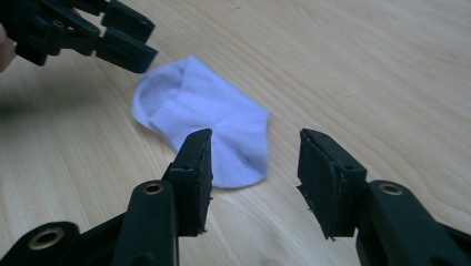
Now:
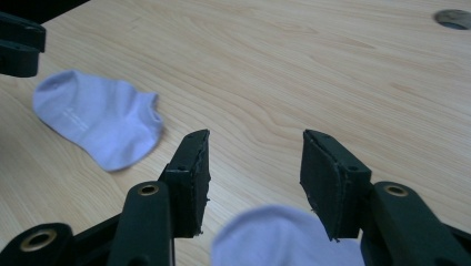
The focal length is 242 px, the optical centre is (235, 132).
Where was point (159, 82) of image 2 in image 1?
[272, 91]
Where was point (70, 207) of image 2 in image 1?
hidden
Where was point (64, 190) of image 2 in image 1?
hidden
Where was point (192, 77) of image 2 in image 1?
[315, 94]
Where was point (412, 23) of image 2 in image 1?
out of view
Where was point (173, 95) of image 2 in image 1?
[291, 115]
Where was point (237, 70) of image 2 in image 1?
[374, 100]
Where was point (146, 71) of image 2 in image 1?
[254, 71]
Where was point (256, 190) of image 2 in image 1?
out of view
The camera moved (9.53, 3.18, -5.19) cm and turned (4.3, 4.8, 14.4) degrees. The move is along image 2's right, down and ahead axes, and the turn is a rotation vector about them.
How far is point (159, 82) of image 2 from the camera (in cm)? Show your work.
Same point in image 1: (272, 91)
Lens distortion: small
Corrected for the turn = (272, 91) rotated by (-4.3, -4.8, -14.4) degrees = (243, 104)
Shift in x = 243 - 159 = 84 px
Pixels from centre = 243 - 235 = 8 px
Depth = (focal length * move right - pixels from centre * move ahead) / shift = (242 * 9.53 - 8 * (-5.19)) / 84 = (2306.26 - (-41.52)) / 84 = 2347.78 / 84 = 27.9 cm
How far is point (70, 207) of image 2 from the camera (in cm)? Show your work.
Same point in image 1: hidden, so can't triangulate
Depth ~ 19.5 cm
